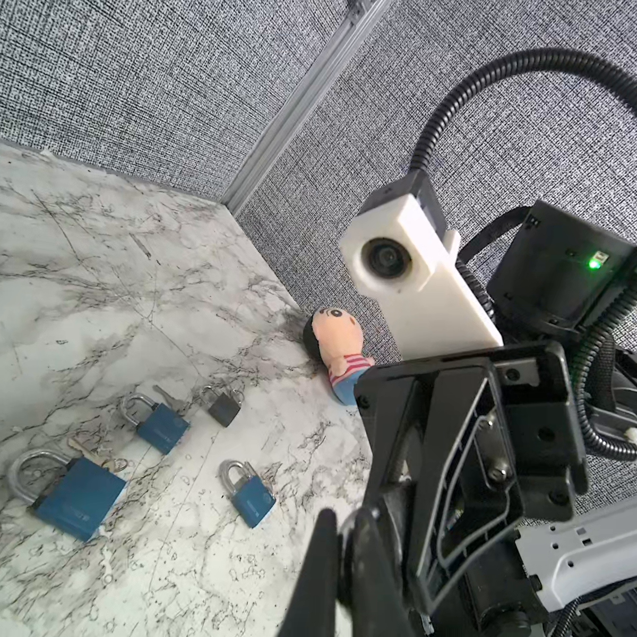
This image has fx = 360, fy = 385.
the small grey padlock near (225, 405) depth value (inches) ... 16.3
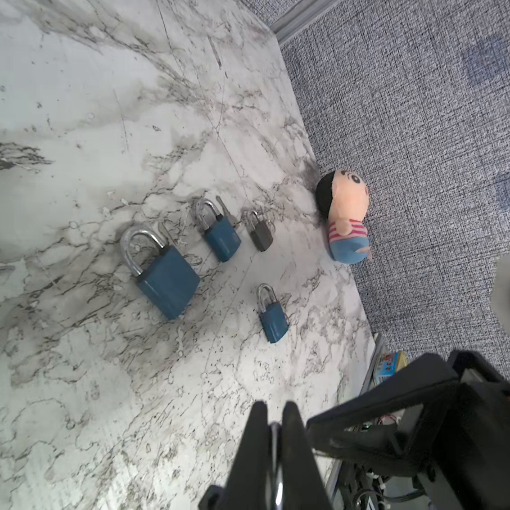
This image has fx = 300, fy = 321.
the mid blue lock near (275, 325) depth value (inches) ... 13.7
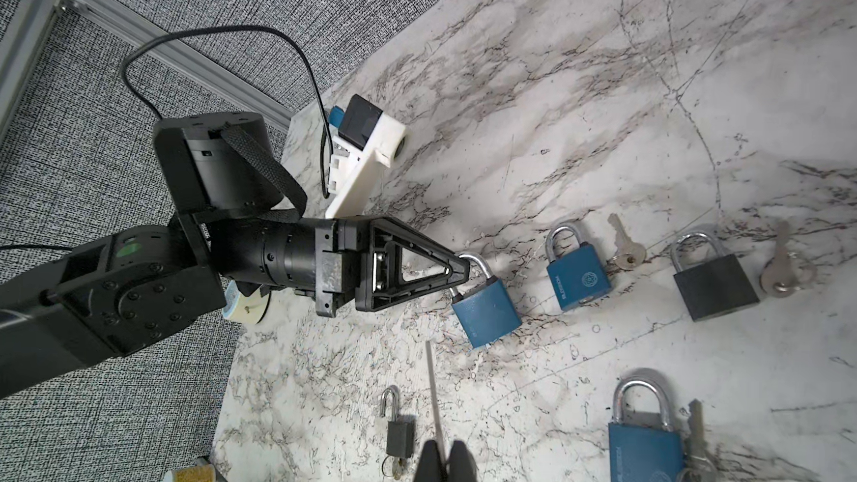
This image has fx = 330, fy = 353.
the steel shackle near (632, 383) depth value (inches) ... 8.1
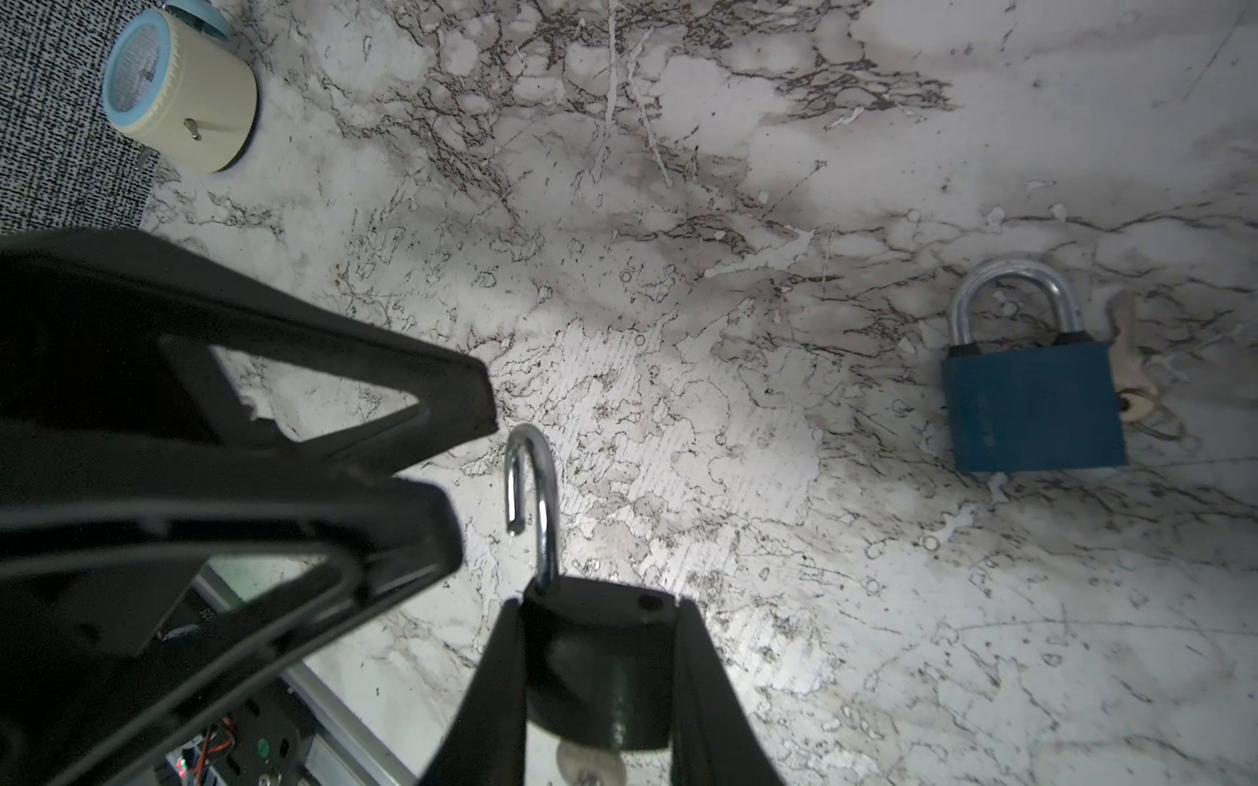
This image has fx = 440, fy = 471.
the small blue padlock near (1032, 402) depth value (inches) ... 5.8
